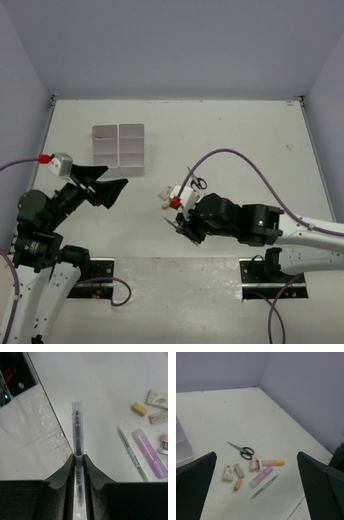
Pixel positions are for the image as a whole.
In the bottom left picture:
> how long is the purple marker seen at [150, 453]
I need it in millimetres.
It's 117 millimetres long.
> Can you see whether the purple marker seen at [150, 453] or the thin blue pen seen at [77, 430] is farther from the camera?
It's the purple marker.
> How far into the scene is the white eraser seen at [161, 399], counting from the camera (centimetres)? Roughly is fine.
About 30 centimetres.
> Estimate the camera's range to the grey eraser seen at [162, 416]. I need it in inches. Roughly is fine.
12 inches, roughly.
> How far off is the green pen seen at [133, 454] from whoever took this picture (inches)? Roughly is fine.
The camera is 12 inches from the green pen seen at [133, 454].
